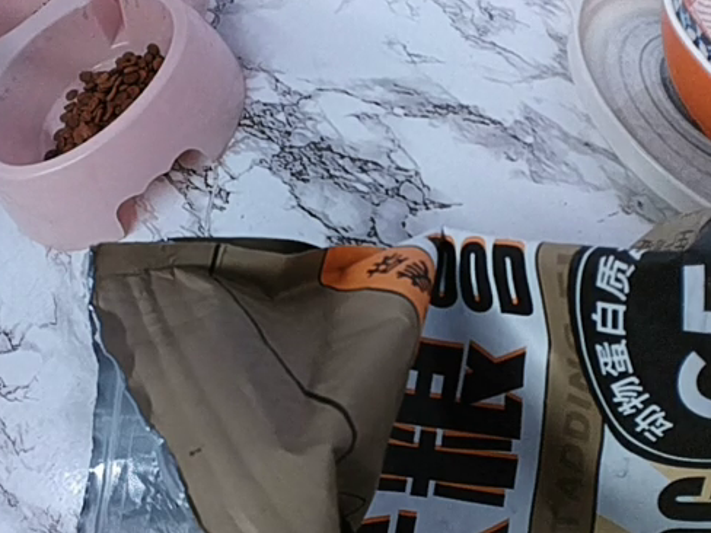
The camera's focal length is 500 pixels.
What's the camera's distance to the surface at [312, 431]?
A. 14.6cm
B. 7.7cm
B.
What's the camera's distance to the surface at [631, 149]?
A. 37.5cm
B. 10.4cm
C. 19.8cm
D. 71.2cm
C.
What's the camera's distance to the surface at [276, 184]?
A. 46.2cm
B. 23.6cm
C. 90.4cm
D. 177.1cm
B.
What's the camera's distance to the surface at [327, 86]?
A. 25.7cm
B. 18.0cm
A.
What's the camera's distance to the surface at [5, 411]?
A. 198.6cm
B. 20.4cm
C. 93.0cm
D. 43.5cm
B.
